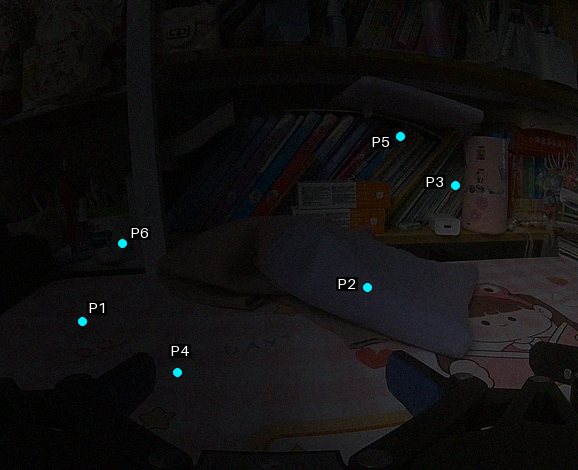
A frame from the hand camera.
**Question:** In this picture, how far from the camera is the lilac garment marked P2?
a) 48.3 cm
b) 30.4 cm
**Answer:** b) 30.4 cm

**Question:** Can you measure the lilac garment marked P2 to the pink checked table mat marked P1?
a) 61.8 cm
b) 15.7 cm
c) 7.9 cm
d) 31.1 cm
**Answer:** d) 31.1 cm

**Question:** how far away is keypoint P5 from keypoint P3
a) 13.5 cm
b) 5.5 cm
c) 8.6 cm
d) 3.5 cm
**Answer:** a) 13.5 cm

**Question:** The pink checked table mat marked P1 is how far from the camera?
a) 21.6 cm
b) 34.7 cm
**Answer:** b) 34.7 cm

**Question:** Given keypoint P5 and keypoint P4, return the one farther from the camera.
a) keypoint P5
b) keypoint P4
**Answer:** a) keypoint P5

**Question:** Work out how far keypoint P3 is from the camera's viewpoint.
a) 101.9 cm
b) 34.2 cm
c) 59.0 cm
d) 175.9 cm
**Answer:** c) 59.0 cm

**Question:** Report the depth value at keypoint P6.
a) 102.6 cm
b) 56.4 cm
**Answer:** b) 56.4 cm

